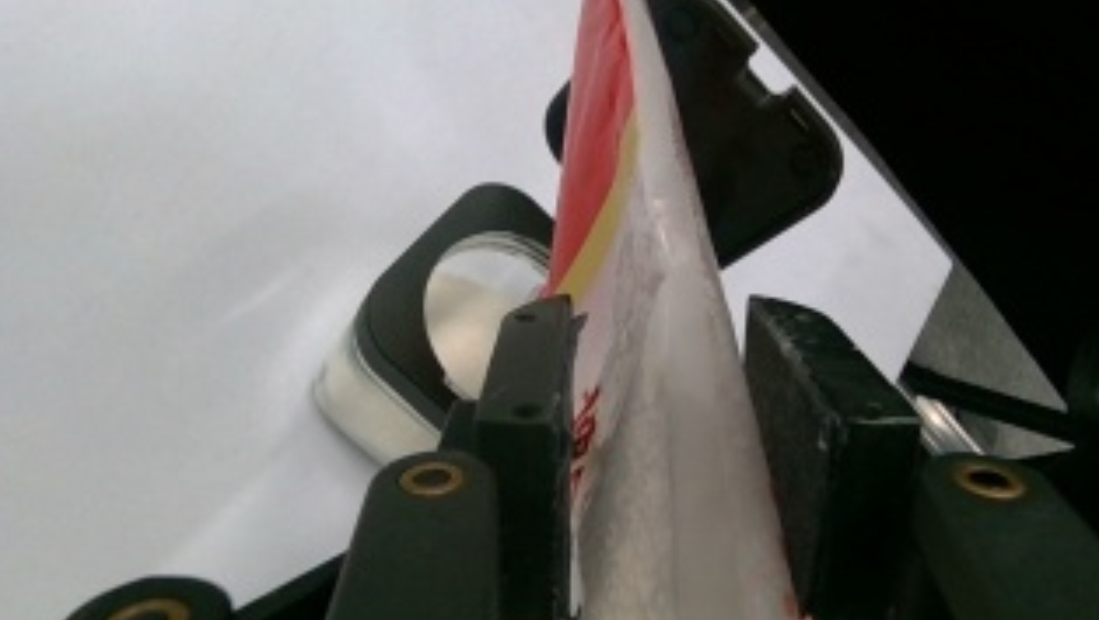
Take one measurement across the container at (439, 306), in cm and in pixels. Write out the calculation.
Physical size: about 10.3 cm
Edge pixels: (356, 443), (520, 191)
Size in pixels = sqrt((520 - 356)^2 + (443 - 191)^2) = 301 px
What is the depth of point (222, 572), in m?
0.24
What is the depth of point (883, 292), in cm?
43.2
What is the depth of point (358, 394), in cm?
25.1
